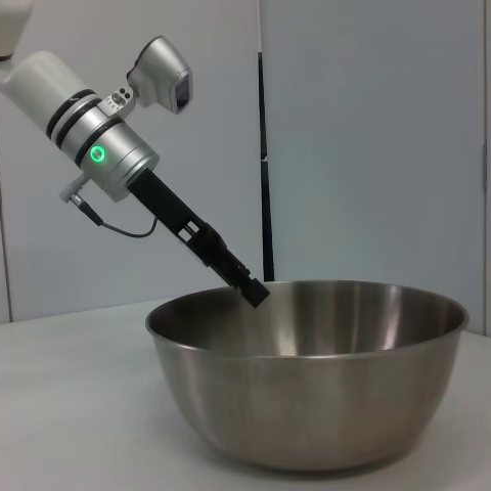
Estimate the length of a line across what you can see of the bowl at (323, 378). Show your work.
Real size ≈ 17.8 cm
Edges: (165, 375), (449, 375)
Apparent size = 449 − 165 = 284 px
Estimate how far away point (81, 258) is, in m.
0.880
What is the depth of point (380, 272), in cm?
81.0
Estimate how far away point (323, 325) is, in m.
0.533
